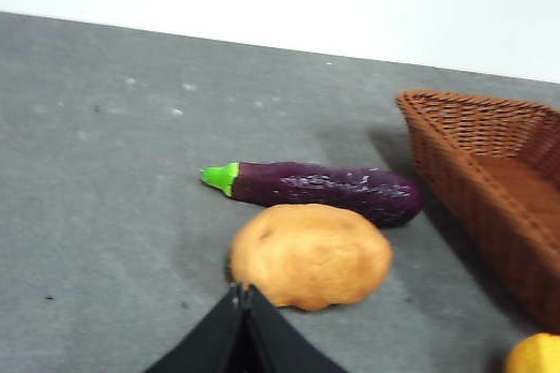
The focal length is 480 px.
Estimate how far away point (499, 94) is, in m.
0.736
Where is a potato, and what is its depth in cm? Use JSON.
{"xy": [311, 255], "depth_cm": 26.5}
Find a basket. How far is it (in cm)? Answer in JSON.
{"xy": [503, 203], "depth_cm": 32.0}
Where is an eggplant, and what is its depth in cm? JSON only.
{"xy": [322, 183], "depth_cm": 36.4}
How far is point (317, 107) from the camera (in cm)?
57.1
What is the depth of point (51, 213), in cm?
32.5
